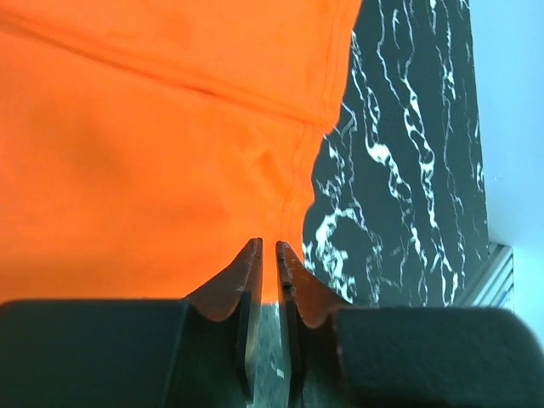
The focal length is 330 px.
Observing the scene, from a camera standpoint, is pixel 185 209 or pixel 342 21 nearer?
pixel 185 209

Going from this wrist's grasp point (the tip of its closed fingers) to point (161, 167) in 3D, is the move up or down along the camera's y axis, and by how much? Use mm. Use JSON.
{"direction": "up", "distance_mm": 38}

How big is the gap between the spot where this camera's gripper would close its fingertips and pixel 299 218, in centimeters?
6.8

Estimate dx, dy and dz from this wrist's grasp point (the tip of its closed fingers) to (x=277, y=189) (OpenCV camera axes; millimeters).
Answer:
(4, -30, 49)

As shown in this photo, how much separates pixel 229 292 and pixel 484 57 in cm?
39.5

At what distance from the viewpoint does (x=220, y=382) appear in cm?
6.8

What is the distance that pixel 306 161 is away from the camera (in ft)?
0.675

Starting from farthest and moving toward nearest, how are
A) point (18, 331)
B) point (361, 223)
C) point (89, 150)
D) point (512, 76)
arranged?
1. point (512, 76)
2. point (361, 223)
3. point (89, 150)
4. point (18, 331)

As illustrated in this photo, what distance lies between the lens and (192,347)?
4.7cm

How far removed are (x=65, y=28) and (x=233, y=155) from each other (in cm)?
8.8

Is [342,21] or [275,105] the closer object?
[275,105]

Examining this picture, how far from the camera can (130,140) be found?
146 mm

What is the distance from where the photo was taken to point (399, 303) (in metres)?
0.320

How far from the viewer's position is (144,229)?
156mm

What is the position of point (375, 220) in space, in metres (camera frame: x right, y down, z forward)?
(0.085, 0.011, 0.276)

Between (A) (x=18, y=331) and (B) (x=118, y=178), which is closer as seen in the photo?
(A) (x=18, y=331)

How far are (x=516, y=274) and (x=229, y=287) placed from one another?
0.587 m

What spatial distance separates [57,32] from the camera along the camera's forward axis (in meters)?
0.121

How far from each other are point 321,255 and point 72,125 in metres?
0.175

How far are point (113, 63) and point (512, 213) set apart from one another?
0.522 metres

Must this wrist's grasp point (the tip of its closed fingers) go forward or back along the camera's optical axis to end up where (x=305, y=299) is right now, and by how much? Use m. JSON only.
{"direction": "back", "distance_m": 0.066}

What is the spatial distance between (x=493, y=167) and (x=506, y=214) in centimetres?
9.6

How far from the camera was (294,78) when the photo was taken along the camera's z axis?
18.9 cm

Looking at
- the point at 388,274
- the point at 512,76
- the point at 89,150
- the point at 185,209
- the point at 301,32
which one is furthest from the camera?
the point at 512,76

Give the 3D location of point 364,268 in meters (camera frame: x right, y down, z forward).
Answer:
(0.076, 0.051, 0.277)

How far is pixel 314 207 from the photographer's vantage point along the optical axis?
23.1cm

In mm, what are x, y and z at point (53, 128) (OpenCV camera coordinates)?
(-85, -30, 127)
